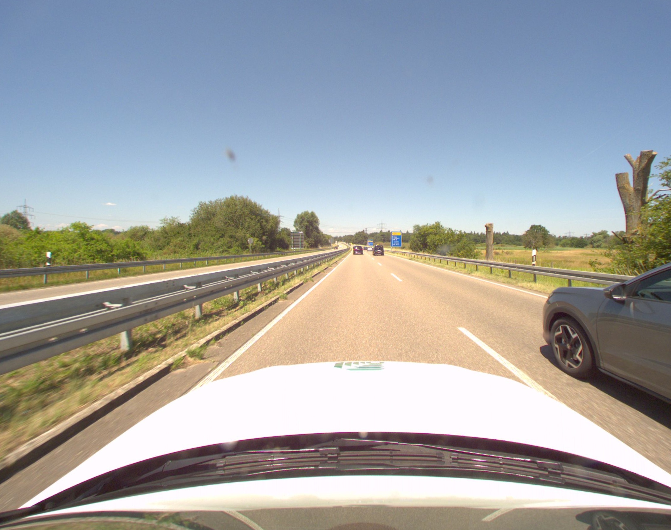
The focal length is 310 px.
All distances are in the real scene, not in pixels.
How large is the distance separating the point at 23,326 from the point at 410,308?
6.57 meters

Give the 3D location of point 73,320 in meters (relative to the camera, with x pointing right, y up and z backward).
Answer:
(-2.77, -0.58, -3.50)

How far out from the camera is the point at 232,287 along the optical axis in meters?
7.56

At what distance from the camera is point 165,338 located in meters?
5.33

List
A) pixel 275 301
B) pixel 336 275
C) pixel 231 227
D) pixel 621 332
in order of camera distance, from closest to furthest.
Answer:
pixel 621 332 < pixel 275 301 < pixel 336 275 < pixel 231 227

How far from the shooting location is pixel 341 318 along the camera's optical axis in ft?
22.0

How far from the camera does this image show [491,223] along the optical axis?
29.9 meters

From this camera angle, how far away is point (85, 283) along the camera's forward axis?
14914 mm

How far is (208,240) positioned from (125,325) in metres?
37.3

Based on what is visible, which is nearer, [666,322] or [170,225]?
[666,322]

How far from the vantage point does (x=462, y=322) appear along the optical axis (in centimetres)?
606

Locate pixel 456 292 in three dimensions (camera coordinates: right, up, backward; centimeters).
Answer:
(396, -88, -984)

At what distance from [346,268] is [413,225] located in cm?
3625

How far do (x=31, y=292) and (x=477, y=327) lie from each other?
15049 millimetres

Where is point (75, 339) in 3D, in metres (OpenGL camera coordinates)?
(-2.78, -0.77, -3.55)

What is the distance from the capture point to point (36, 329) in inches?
123

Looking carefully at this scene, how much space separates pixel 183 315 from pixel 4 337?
349 centimetres

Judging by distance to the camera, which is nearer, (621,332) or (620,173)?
(621,332)

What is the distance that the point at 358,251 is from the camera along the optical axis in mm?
58916

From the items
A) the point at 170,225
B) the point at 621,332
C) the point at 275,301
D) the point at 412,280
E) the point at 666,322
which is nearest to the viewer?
the point at 666,322

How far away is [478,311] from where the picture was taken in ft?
23.0

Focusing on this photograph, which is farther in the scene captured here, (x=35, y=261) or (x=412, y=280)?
(x=35, y=261)

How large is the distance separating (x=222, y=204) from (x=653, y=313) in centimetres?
5445
